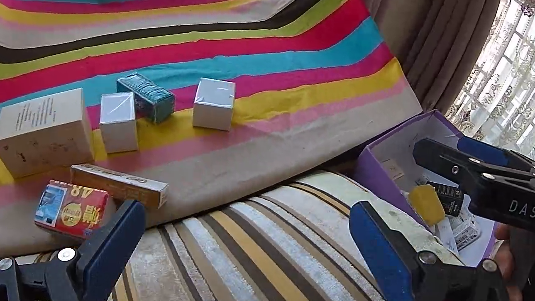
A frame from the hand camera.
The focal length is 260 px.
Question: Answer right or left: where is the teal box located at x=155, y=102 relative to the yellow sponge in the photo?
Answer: Left.

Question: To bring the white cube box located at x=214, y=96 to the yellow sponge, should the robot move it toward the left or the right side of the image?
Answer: Right.

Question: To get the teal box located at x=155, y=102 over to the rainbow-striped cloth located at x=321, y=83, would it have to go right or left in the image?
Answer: Right.

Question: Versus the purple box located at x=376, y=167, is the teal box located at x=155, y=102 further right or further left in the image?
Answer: Left.

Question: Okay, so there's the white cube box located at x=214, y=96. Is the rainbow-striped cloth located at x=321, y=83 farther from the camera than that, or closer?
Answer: Farther.

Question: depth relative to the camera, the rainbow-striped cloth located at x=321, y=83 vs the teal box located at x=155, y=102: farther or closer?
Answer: Farther.

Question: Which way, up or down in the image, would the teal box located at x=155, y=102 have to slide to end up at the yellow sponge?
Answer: Down.

